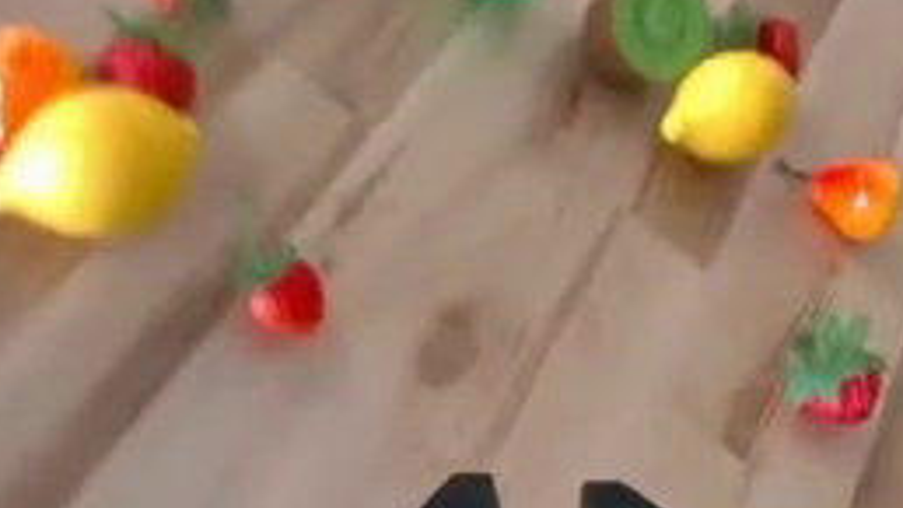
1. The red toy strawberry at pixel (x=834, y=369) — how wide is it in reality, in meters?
Close to 0.032m.
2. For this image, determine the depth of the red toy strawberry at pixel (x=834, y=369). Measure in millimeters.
Maybe 403mm.
